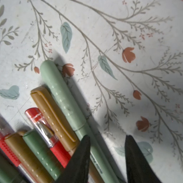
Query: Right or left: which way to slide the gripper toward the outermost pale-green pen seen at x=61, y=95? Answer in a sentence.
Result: To center on the outermost pale-green pen seen at x=61, y=95, the arm must translate left.
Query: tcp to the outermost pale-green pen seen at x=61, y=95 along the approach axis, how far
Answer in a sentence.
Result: In the gripper's forward direction, the gap from the tips to the outermost pale-green pen seen at x=61, y=95 measures 0.016 m.
